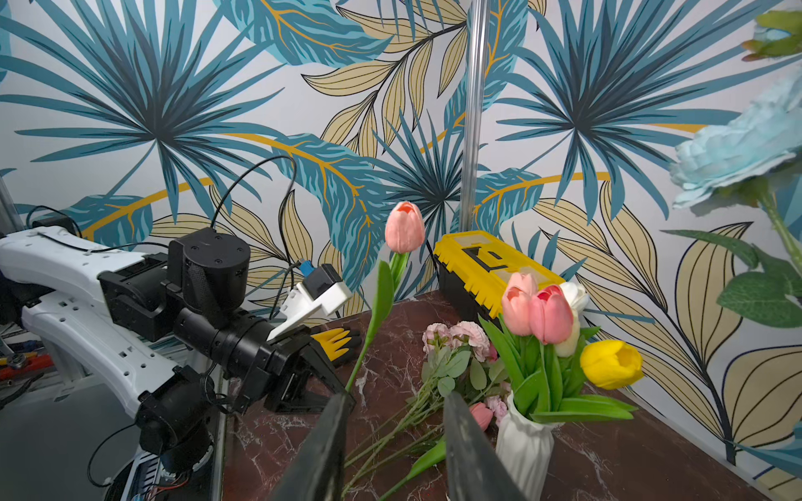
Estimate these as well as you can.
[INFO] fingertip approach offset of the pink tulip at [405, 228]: 138 mm
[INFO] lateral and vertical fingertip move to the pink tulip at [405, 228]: Right: 7 mm; up: 3 mm
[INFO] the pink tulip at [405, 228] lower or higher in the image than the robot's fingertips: Higher
